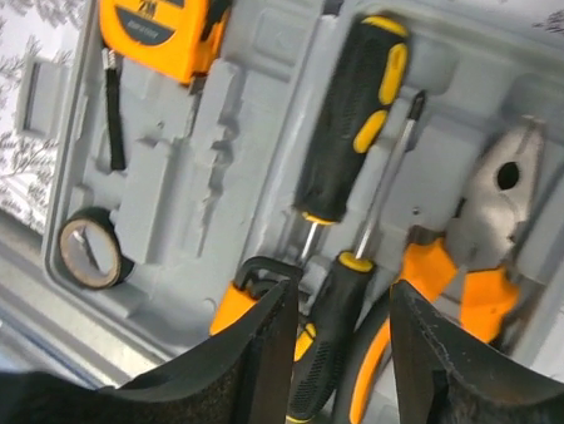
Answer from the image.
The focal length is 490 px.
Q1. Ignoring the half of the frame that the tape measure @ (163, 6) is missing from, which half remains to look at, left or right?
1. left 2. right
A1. 1.

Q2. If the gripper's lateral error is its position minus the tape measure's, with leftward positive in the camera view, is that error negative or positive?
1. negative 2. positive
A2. 1.

